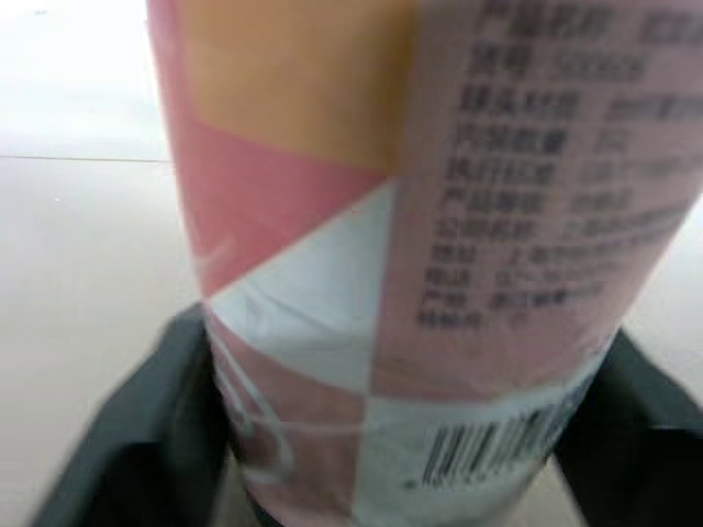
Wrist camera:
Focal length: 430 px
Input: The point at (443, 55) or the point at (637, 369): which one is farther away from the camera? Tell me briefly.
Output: Probably the point at (637, 369).
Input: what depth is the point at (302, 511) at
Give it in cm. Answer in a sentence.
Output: I'd estimate 6.4 centimeters.
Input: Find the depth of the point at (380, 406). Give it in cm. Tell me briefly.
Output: 5.3 centimeters.
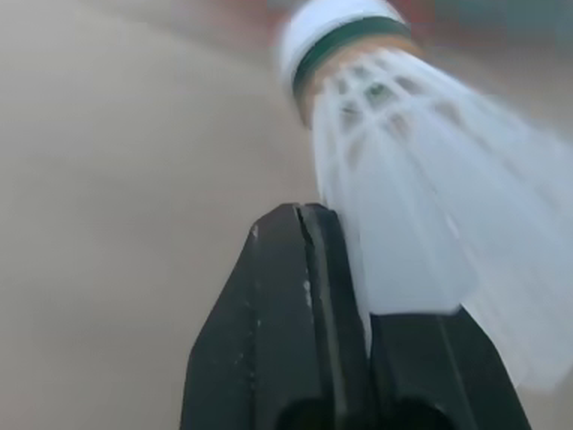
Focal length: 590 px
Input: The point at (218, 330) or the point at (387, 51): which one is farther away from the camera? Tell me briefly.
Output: Probably the point at (387, 51).
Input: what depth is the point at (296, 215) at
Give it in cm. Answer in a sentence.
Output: I'd estimate 7.6 centimeters.
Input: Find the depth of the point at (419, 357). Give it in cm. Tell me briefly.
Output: 6.2 centimeters.
